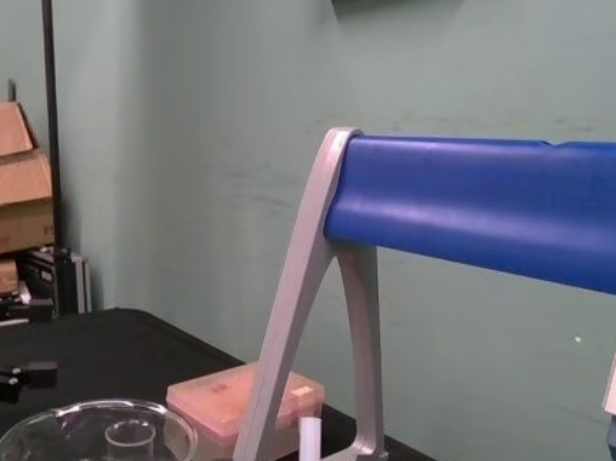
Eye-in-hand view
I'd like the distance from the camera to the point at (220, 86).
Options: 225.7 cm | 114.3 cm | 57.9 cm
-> 114.3 cm
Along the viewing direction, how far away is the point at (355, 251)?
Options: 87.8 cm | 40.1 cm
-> 40.1 cm
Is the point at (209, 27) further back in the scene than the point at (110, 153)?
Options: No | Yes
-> No
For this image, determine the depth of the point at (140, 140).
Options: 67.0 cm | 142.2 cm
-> 142.2 cm
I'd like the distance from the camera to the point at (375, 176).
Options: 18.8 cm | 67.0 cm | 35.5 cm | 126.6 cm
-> 35.5 cm
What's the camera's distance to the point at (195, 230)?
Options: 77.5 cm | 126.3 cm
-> 126.3 cm
